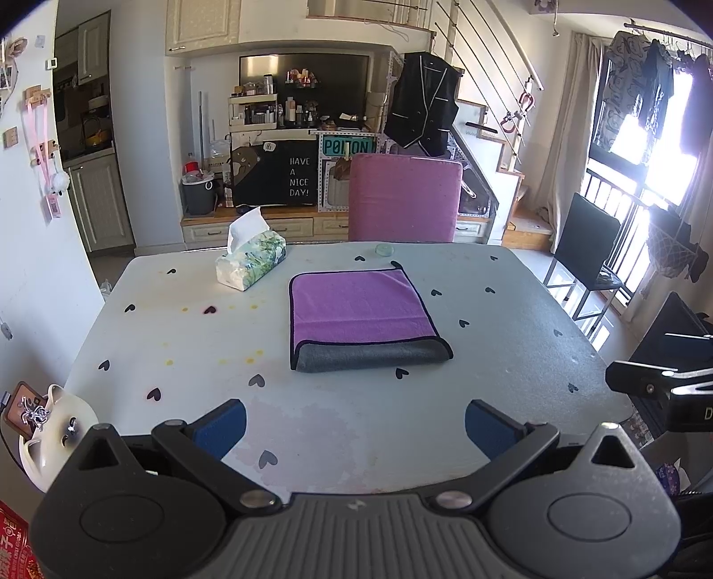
nearest pick (the pink chair at pixel x=403, y=198, the tissue box at pixel x=251, y=263) = tissue box
the spot at pixel x=600, y=222 depth (cm) = 140
camera distance the towel at pixel x=363, y=319 minus the table at pixel x=178, y=356 (cm) = 12
depth of the small pale round disc at pixel x=384, y=250 (cm) = 91
distance camera to the spot at pixel x=271, y=116 (cm) = 184
additional distance the spot at pixel x=558, y=231 beyond the spot at pixel x=493, y=156 (cm) = 48
shallower of the spot at pixel x=113, y=175 and the spot at pixel x=537, y=420 = spot at pixel x=537, y=420
the table at pixel x=178, y=356 to the small pale round disc at pixel x=384, y=250 straight line (cm) = 60
